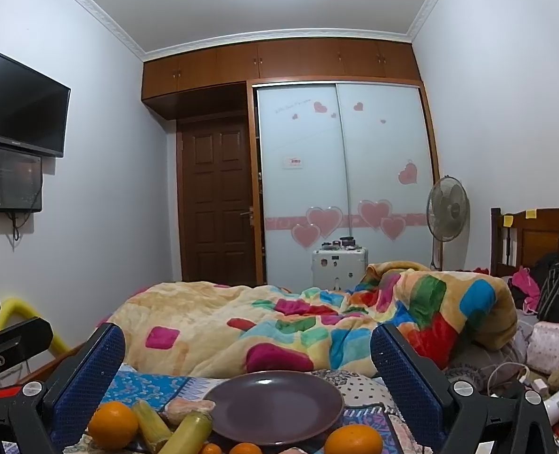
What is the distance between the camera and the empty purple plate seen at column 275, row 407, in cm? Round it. 36 centimetres
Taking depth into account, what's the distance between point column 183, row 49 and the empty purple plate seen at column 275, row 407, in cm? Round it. 286 centimetres
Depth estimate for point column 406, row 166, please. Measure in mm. 2218 millimetres
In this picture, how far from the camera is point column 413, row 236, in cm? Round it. 220 centimetres
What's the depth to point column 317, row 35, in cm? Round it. 220 centimetres
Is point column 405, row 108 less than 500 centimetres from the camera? Yes
